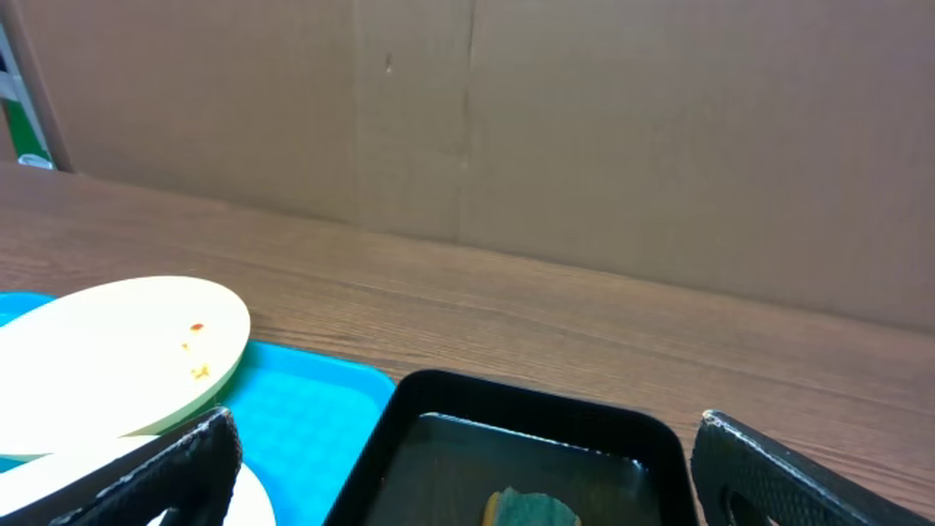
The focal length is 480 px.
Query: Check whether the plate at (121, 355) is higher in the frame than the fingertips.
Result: Yes.
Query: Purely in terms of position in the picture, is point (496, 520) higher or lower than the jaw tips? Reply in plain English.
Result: Point (496, 520) is lower in the picture.
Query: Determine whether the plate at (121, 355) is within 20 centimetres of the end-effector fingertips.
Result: No.
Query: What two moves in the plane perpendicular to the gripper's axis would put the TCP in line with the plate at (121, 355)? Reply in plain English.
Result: In the end effector's frame, pointing the fingers straight at the plate at (121, 355) calls for a shift of 27.5 centimetres left and 15.4 centimetres down.
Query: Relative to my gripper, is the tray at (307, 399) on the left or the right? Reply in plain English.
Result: For alignment with the tray at (307, 399), the direction of travel is left.
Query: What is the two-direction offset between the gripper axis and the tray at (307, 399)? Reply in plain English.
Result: To center the tray at (307, 399) on the tool axis, the gripper moves 11.9 centimetres left and 17.3 centimetres down.
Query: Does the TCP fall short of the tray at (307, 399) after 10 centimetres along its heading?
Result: Yes.
